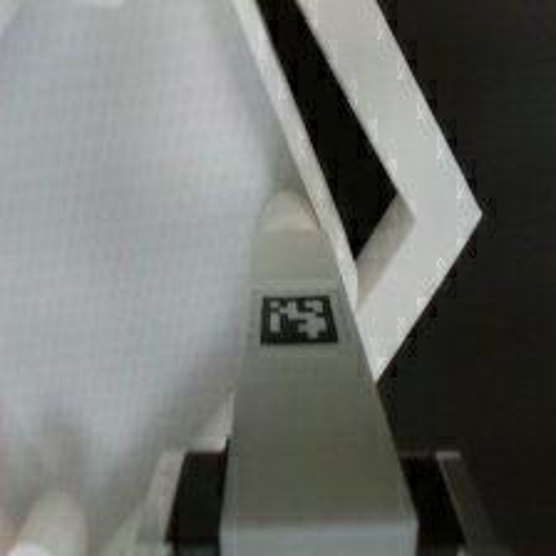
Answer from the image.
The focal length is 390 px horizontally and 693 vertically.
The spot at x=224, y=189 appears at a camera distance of 0.191 m.
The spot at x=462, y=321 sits 0.204 m from the camera.
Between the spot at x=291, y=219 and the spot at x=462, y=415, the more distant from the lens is the spot at x=462, y=415.
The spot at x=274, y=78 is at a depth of 0.155 m.
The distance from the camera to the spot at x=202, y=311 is 0.202 m.
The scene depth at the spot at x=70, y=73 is 0.181 m.
